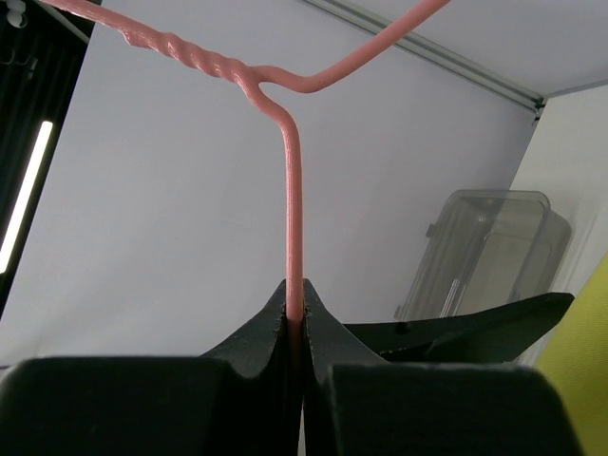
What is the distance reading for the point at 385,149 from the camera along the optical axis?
84.1 centimetres

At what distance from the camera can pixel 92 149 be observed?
761 mm

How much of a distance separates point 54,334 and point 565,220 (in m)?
1.037

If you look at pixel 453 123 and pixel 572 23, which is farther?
pixel 453 123

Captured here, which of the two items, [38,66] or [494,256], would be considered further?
[38,66]

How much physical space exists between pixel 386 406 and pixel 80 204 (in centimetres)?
88.6

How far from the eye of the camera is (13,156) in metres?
2.336

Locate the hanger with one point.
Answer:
(292,191)

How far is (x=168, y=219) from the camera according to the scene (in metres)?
0.802

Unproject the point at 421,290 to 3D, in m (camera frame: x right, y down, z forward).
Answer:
(0.272, 0.137, 0.862)

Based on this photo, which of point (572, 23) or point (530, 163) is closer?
point (572, 23)

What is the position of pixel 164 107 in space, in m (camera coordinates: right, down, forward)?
(-0.289, -0.256, 0.768)

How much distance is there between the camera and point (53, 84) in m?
2.483

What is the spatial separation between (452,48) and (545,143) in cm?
27.7

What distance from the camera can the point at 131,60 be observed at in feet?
2.448

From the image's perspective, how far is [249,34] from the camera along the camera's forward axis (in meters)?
0.766

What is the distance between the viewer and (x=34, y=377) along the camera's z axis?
0.032 meters

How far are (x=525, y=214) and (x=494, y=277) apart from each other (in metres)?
0.145
